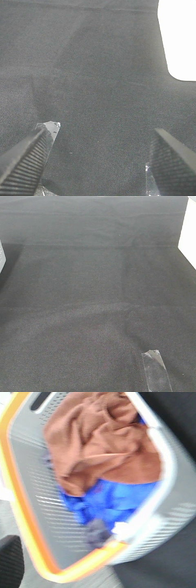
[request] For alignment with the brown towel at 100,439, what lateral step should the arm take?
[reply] Left by 4.2cm.
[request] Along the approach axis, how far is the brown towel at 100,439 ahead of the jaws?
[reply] Around 40.0cm.
